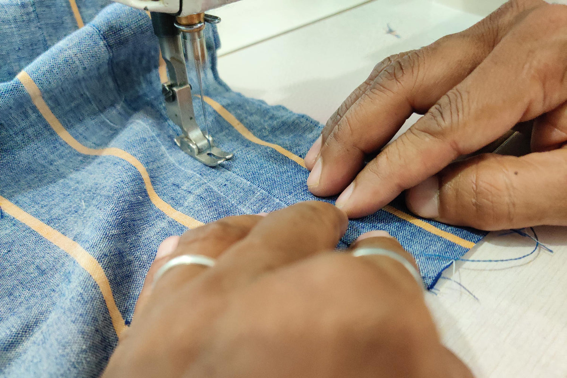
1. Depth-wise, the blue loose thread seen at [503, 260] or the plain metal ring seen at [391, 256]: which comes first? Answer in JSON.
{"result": "plain metal ring"}
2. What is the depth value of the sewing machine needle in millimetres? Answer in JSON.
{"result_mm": 173}
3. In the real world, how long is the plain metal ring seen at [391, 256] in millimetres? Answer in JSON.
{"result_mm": 18}
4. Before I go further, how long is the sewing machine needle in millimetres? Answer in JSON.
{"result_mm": 38}
